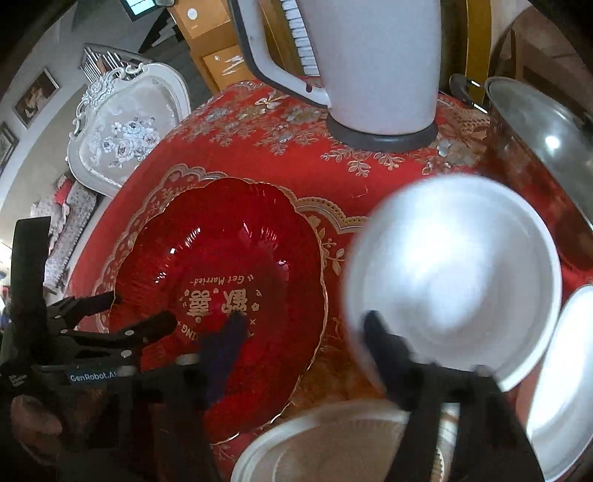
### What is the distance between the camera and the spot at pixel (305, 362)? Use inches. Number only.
4.2

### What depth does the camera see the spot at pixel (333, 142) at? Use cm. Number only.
23.8

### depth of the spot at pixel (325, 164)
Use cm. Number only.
22.3

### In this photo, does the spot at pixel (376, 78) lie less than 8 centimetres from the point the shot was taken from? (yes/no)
No.

